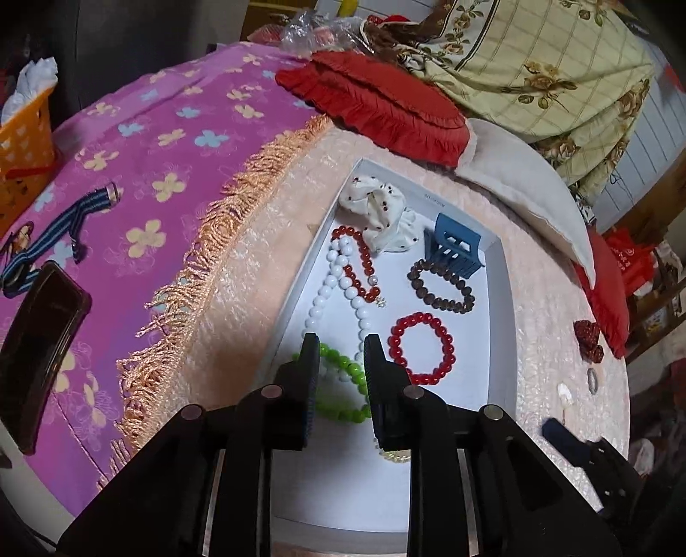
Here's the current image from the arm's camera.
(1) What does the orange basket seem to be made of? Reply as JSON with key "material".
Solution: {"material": "plastic"}
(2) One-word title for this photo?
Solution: Accessories
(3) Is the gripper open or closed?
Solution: Open
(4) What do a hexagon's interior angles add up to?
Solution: 720 degrees
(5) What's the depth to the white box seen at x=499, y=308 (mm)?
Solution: 255 millimetres
